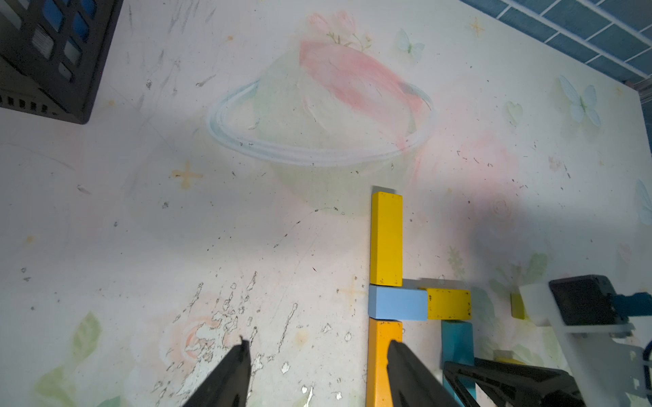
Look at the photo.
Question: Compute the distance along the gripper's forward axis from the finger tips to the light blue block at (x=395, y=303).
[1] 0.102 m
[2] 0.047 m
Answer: [1]

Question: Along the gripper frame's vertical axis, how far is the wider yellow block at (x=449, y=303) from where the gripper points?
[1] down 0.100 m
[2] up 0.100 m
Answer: [1]

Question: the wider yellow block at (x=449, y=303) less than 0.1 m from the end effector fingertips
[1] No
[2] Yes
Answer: [1]

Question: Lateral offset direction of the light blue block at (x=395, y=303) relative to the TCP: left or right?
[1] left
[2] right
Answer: [2]

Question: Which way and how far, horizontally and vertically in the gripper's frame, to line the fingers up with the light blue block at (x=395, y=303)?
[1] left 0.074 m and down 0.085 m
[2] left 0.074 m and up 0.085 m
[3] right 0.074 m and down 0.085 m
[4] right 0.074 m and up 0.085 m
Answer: [3]

